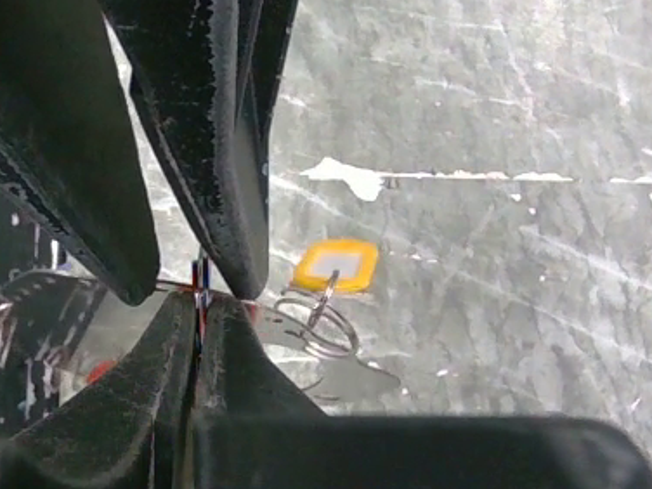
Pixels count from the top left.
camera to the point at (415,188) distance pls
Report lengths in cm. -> 33.2 centimeters
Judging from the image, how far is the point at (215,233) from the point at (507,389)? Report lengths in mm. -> 239 millimeters
